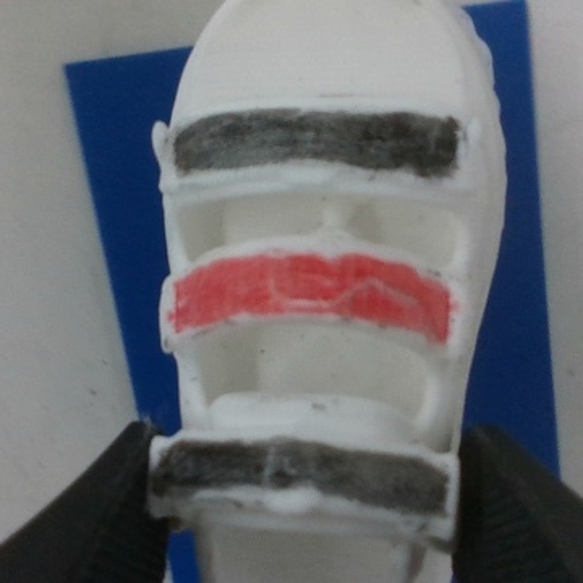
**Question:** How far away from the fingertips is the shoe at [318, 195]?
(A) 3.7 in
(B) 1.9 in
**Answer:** (B)

